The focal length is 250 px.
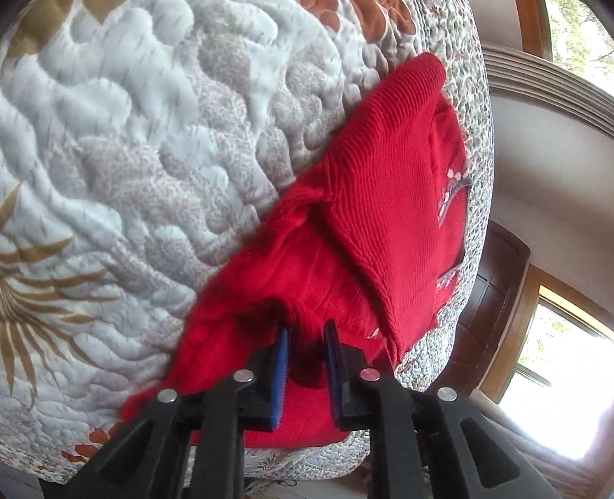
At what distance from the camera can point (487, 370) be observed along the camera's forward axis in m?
1.059

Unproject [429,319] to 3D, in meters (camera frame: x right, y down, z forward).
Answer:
(0.219, 0.122, 0.400)

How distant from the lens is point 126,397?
0.325 ft

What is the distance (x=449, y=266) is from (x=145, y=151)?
418 mm

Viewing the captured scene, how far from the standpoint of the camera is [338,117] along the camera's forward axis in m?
0.133

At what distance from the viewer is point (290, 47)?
8.6 cm

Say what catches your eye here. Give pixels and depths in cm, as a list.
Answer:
- red sweater [372,212]: 15.9 cm
- quilted bedspread [122,146]: 6.1 cm

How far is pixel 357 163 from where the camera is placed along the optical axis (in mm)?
126

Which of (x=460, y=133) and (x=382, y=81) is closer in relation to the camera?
(x=382, y=81)

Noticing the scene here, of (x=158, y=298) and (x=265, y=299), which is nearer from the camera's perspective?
(x=158, y=298)

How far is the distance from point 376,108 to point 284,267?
0.108 meters

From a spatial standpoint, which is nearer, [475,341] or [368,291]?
[368,291]

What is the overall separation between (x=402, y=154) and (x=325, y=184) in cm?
8.1

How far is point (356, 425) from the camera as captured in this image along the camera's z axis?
6.3 cm

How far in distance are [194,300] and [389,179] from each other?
0.462 feet

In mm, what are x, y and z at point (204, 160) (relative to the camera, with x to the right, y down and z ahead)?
(-40, -35, 88)

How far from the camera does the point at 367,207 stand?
15.2 cm

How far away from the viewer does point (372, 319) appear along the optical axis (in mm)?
252
